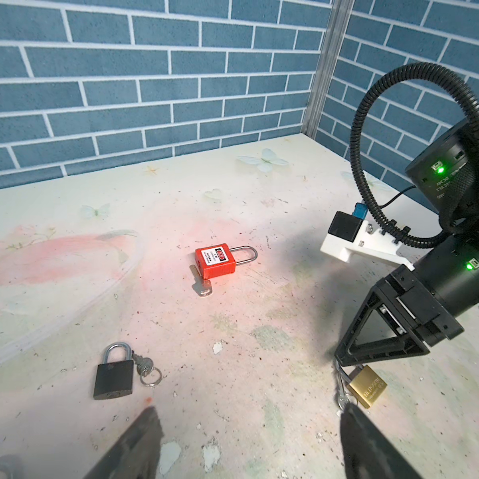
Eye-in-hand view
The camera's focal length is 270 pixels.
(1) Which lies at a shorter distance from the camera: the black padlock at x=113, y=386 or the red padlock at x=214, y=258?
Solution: The black padlock
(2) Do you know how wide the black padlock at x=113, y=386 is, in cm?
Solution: 3.4 centimeters
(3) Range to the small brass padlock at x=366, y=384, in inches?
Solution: 11.0 inches
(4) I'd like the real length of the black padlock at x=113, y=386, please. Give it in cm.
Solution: 5.4 centimeters
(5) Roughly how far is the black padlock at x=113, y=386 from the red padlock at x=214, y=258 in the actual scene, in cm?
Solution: 17.6 centimeters
